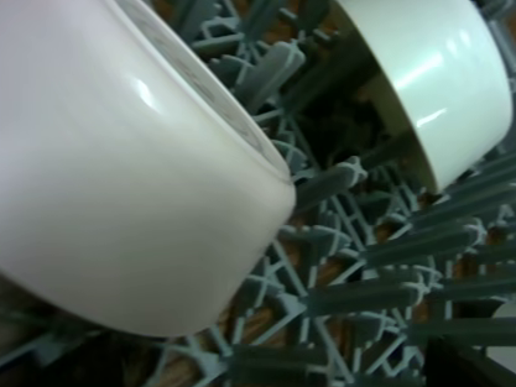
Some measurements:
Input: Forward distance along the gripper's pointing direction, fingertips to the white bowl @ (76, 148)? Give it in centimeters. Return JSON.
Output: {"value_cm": 0.7}
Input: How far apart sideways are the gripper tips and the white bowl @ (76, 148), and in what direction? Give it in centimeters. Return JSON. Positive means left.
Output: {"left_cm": 4.0}
